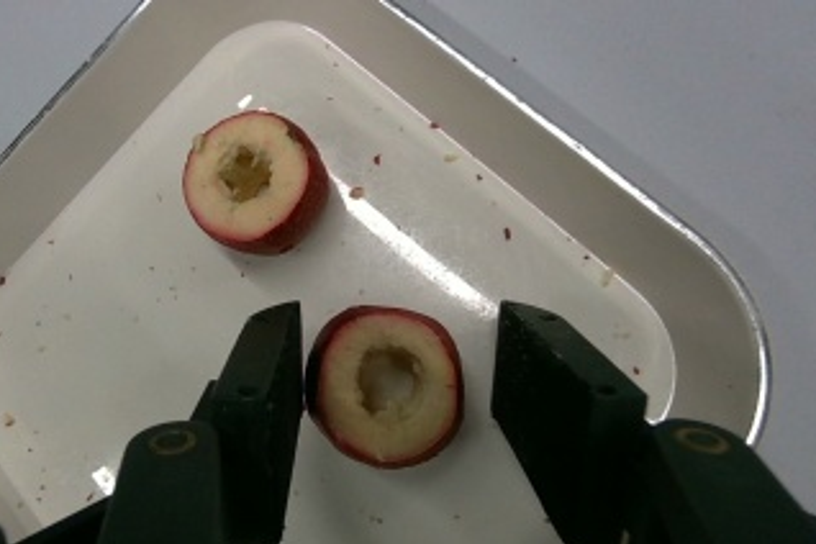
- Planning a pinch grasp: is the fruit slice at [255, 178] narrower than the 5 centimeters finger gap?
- Yep.
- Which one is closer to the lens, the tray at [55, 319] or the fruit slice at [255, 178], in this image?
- The fruit slice, I think.
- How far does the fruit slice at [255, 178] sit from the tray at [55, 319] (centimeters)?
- That's roughly 6.4 centimeters.
